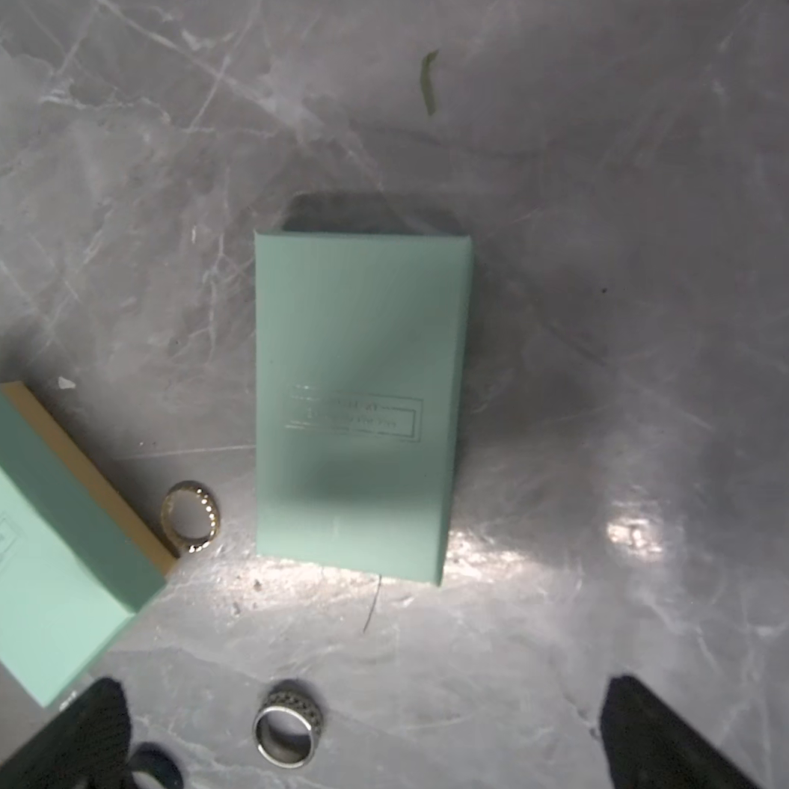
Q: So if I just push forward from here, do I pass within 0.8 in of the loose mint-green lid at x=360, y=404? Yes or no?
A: No
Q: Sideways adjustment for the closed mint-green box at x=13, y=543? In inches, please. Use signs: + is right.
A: -3.8
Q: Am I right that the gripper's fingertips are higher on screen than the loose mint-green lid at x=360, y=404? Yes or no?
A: No
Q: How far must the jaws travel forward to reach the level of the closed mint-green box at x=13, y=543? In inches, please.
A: 1.9
